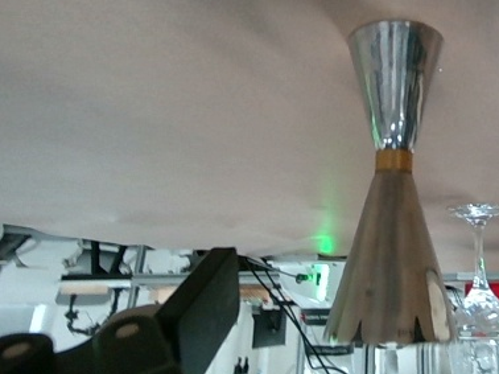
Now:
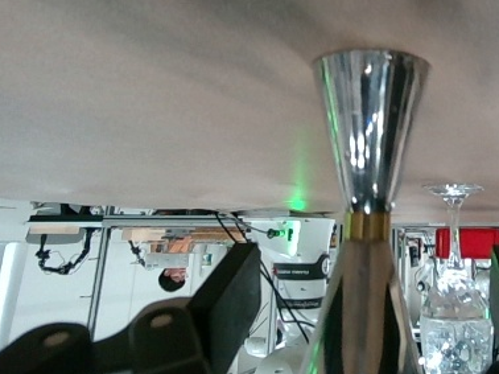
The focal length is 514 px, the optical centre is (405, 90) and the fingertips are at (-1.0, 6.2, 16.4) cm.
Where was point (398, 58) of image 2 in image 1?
[416, 26]
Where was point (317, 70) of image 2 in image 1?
[352, 44]
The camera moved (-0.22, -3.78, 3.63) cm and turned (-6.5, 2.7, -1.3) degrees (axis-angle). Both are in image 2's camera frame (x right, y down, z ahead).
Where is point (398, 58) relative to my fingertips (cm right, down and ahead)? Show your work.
Match in image 1: (416, 26)
Lens distortion: small
Without the rotation = (416, 26) rotated by (6.5, -2.7, 1.3) degrees = (394, -34)
Shift in y = -34 − 58 = -92 px
Pixels from centre = -34 − 90 = -124 px
Depth = (focal length × move down − pixels from centre × move ahead) ÷ shift = (514 × (-3.78) − (-124) × 3.63) ÷ (-92) = (-1942.92 − (-450.12)) ÷ (-92) = -1492.8 ÷ (-92) = 16.2 cm
Right of the camera = (x − centre x) × depth ÷ focal length = (398 − 405) × 16.2 ÷ 514 = -0.2 cm
Down from the camera = (y − centre y) × depth ÷ focal length = (58 − 90) × 16.2 ÷ 514 = -1.0 cm
From the fingertips = (right, down, depth) − fingertips = (-0.2, -1.0, 16.2) − (-1.0, 6.2, 16.4) = (0.8, -7.2, -0.2) cm
If I closed now, would that point be between the fingertips? no
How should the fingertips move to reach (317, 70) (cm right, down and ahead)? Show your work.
Match in image 1: (352, 44)
Lens distortion: small
Without the rotation = (352, 44) rotated by (6.5, -2.7, 1.3) degrees = (328, -18)
Shift in y = -18 − 70 = -88 px
Pixels from centre = -18 − 90 = -108 px
Depth = (focal length × move down − pixels from centre × move ahead) ÷ shift = (514 × (-3.78) − (-108) × 3.63) ÷ (-88) = (-1942.92 − (-392.04)) ÷ (-88) = -1550.88 ÷ (-88) = 17.6 cm
Right of the camera = (x − centre x) × depth ÷ focal length = (317 − 405) × 17.6 ÷ 514 = -3.0 cm
Down from the camera = (y − centre y) × depth ÷ focal length = (70 − 90) × 17.6 ÷ 514 = -0.7 cm
From the fingertips = (right, down, depth) − fingertips = (-3.0, -0.7, 17.6) − (-1.0, 6.2, 16.4) = (-2.0, -6.9, 1.2) cm
If I closed now, would that point be between the fingertips? no
